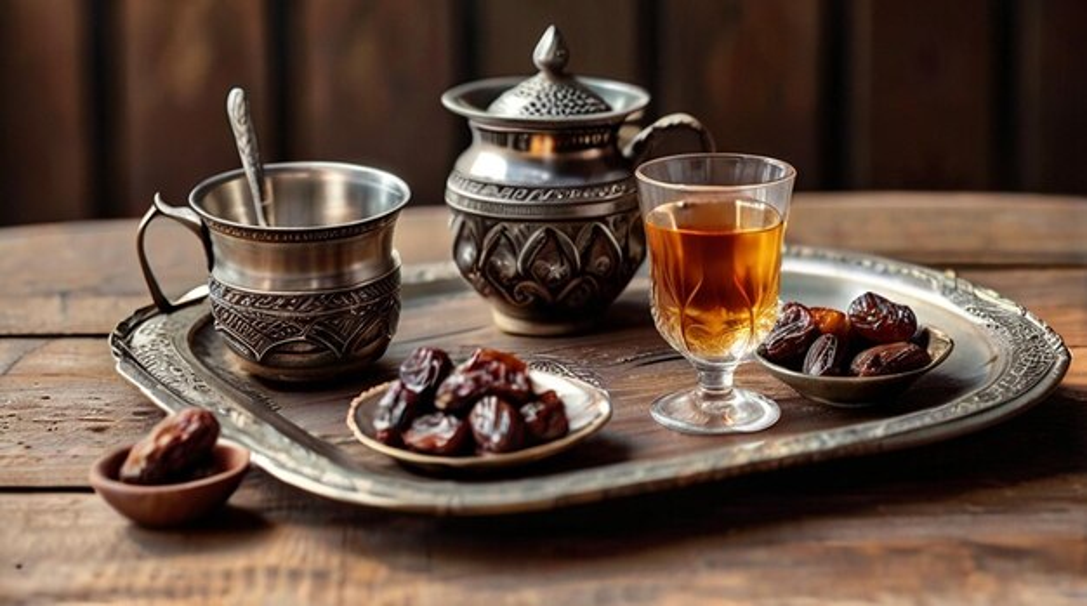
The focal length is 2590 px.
What's the camera's distance to the embossed metal cup @ (297,266)? (Unit: mm) No need to be exact.
=> 1104
What's the camera's distance to the ornate silver tray @ (617,365)? (Unit: mm) No need to be exact.
=> 1162
What's the camera's distance to the small dish of dates @ (476,410)? (Unit: mm) No need to be exact.
=> 1013
